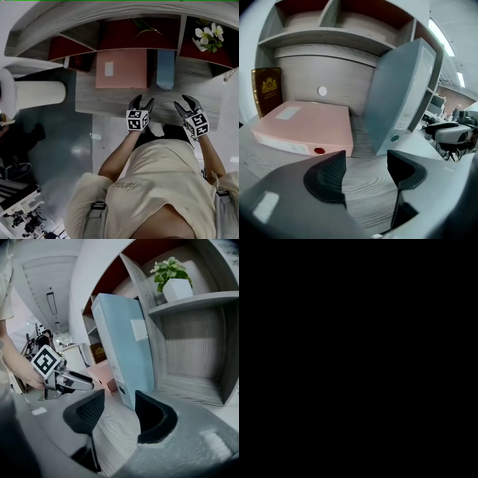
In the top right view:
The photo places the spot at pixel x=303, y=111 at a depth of 9.2 inches.
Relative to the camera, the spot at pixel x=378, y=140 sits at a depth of 8.2 inches.
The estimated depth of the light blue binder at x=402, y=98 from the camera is 5.0 inches.
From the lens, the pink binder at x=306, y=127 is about 6.8 inches away.
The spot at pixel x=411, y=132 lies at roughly 15.2 inches from the camera.
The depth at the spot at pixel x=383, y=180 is 5.6 inches.
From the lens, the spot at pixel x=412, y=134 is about 14.2 inches away.
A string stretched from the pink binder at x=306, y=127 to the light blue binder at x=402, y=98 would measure 9.7 inches.
